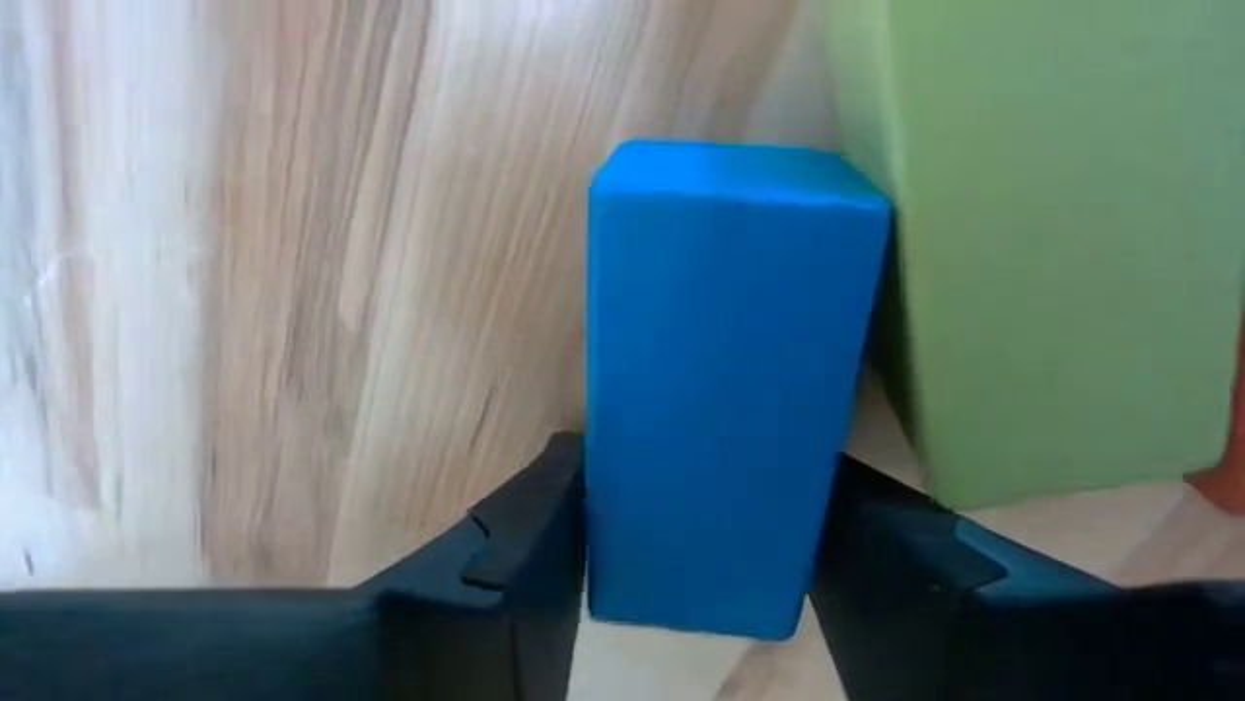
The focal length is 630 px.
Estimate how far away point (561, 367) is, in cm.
10.2
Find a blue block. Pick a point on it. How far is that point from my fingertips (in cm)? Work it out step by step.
Where the fingertips would meet: at (686, 466), depth ~ 11.0 cm
Blue block: at (730, 370), depth ~ 7.3 cm
Ahead = object depth - fingertip depth = 7.3 - 11.0 = -3.7 cm
Right of the fingertips ~ 0.2 cm
Down from the fingertips ~ -1.7 cm
Total distance = sqrt(ahead**2 + right**2 + down**2) = sqrt((-3.7)**2 + 0.2**2 + (-1.7)**2) = 4.1 cm
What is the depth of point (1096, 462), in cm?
7.0
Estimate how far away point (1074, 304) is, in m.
0.06
